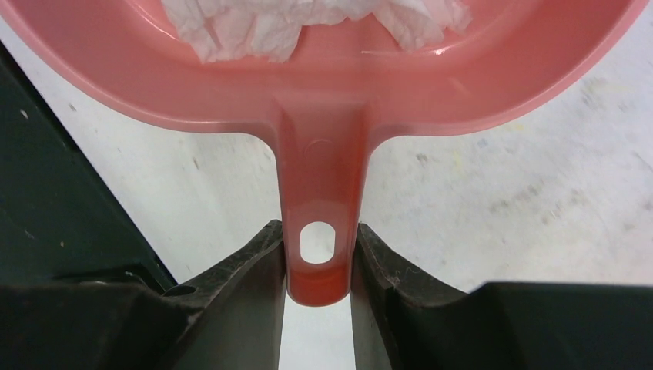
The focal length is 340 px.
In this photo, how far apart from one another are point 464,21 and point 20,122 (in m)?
0.201

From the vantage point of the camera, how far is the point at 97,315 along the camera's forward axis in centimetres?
3.2

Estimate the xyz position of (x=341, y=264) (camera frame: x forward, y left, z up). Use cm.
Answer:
(12.0, -0.6, -2.9)

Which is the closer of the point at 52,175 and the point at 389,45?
the point at 389,45

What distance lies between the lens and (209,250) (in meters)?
0.225

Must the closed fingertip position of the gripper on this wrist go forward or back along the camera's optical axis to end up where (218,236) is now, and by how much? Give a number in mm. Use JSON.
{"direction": "forward", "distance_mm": 67}

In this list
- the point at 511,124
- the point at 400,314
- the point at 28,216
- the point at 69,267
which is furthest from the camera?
the point at 69,267

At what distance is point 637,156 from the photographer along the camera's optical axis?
17.8 cm

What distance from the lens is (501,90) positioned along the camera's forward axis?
0.276 feet

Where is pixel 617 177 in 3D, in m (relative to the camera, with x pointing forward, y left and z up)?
(0.187, -0.167, 0.004)

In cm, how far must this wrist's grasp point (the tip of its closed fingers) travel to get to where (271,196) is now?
5.4

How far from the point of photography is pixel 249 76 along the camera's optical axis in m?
0.092

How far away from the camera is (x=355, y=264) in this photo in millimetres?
92

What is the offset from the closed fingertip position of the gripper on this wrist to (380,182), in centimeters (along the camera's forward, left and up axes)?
(3.9, -3.4, 1.9)

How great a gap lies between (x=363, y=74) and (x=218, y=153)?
105mm

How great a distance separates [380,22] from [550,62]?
45 millimetres

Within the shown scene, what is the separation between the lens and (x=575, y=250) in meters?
0.228

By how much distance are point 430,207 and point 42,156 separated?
0.216m

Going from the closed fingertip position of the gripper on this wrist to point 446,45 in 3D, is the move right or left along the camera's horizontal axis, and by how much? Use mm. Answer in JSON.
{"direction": "right", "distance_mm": 39}

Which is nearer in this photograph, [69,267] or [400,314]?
[400,314]

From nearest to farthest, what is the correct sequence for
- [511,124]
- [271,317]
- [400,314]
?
[400,314], [271,317], [511,124]

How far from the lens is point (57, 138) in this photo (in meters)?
0.168

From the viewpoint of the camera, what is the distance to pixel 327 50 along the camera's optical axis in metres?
0.096

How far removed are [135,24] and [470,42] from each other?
0.095 meters

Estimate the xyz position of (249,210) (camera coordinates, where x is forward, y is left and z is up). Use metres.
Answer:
(0.201, 0.045, -0.015)

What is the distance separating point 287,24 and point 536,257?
234mm

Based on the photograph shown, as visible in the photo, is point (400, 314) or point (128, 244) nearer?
point (400, 314)
